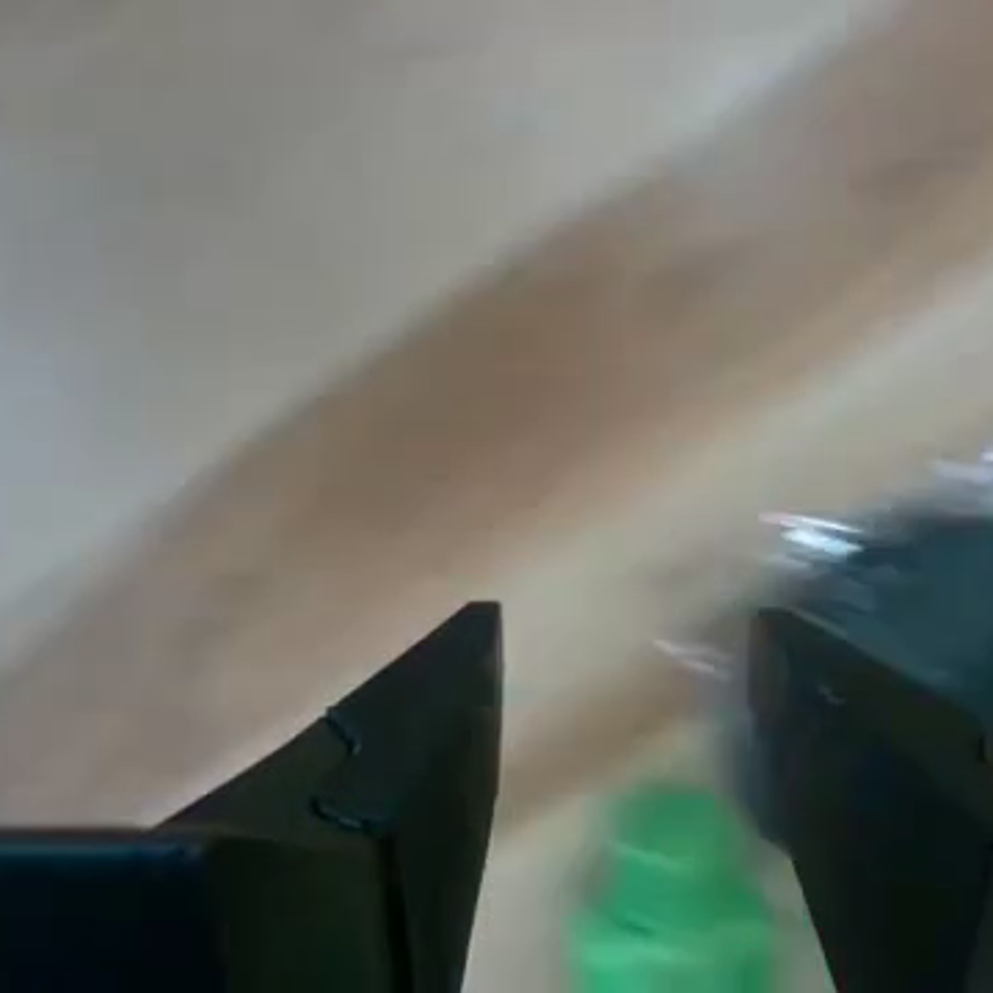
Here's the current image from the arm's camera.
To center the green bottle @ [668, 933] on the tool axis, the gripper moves 13 mm right and 77 mm down.
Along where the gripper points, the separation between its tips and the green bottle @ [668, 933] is 33 mm.
